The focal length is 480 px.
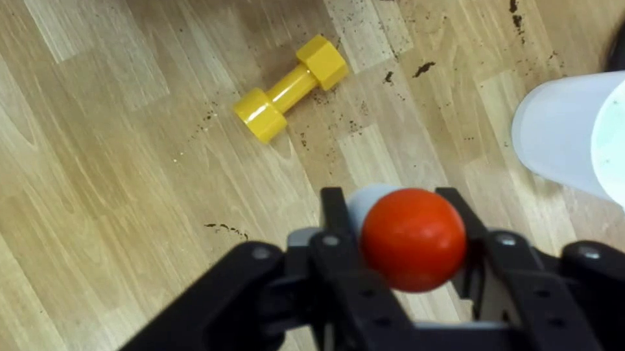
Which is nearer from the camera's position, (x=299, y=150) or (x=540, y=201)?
(x=299, y=150)

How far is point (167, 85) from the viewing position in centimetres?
28.9

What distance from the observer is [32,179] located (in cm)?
29.1

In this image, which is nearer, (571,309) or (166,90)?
(571,309)

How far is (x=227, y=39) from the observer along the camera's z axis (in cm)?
28.7

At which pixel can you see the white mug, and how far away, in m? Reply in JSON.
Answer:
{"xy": [568, 131], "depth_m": 0.253}

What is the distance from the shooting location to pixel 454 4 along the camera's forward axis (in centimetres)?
29.5

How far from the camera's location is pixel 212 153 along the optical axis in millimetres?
299

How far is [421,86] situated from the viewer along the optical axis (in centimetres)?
30.3

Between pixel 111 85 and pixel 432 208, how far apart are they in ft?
0.742

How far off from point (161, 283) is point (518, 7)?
0.289 m

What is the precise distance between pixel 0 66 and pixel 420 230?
0.891 feet

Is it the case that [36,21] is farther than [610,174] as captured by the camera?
No

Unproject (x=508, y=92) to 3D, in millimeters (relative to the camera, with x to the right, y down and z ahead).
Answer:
(127, -54, 309)

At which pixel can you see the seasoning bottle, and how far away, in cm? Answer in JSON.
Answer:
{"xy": [412, 240], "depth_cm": 13.1}

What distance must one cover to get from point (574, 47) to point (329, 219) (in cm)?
25.2

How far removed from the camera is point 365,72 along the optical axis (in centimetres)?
29.8

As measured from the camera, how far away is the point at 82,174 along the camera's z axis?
11.56 inches

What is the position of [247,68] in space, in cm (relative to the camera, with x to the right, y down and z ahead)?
(-4.0, -6.6, 29.1)
